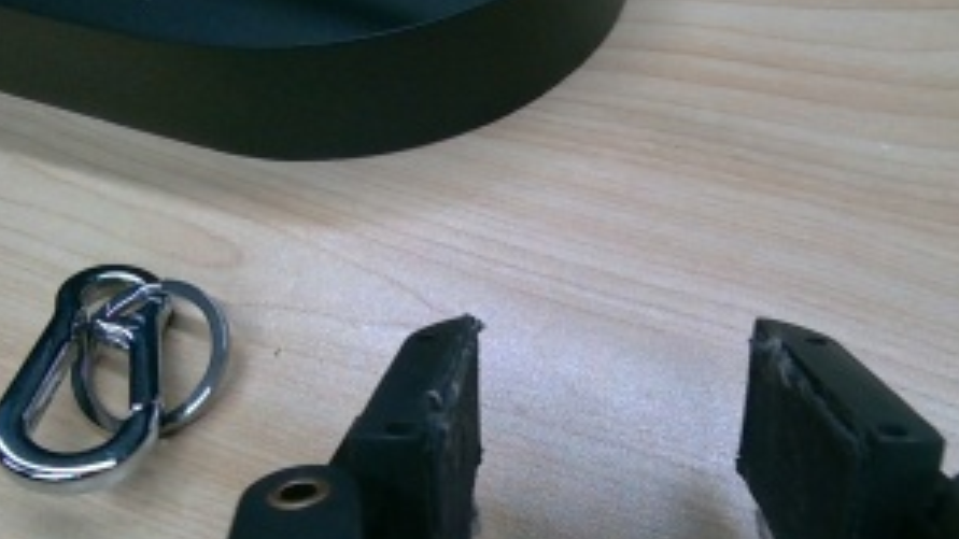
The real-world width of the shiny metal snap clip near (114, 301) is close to 2.7 centimeters.
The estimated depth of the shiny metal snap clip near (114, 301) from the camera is 13.0 centimeters.
